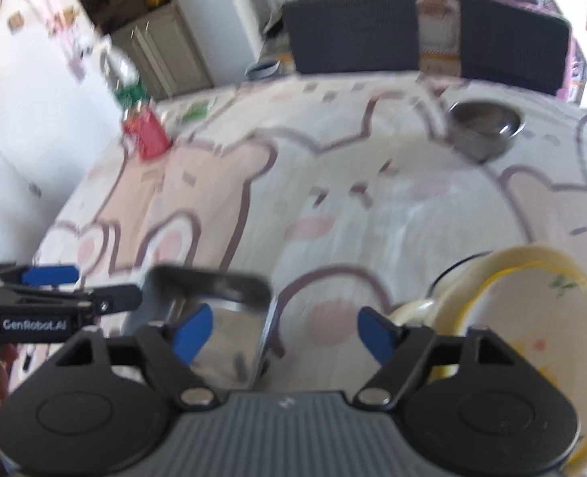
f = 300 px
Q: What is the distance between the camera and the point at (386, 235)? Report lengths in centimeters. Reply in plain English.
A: In this image, the depth of the point at (386, 235) is roughly 27.9 cm.
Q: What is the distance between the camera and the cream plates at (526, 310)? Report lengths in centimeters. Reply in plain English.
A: In this image, the depth of the cream plates at (526, 310) is roughly 16.1 cm.
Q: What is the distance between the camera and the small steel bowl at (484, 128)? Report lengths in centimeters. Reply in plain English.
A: In this image, the depth of the small steel bowl at (484, 128) is roughly 31.3 cm.
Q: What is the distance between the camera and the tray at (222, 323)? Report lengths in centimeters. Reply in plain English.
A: In this image, the depth of the tray at (222, 323) is roughly 26.5 cm.
